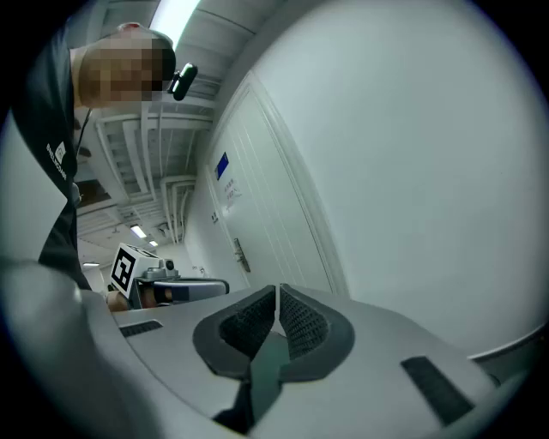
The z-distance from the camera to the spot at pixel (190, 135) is 53.7 inches.
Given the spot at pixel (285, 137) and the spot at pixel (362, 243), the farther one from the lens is the spot at pixel (285, 137).
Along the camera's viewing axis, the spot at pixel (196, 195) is 78.6 inches out.
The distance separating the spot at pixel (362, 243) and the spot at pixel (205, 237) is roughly 90.1 inches.
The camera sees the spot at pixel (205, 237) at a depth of 82.9 inches.
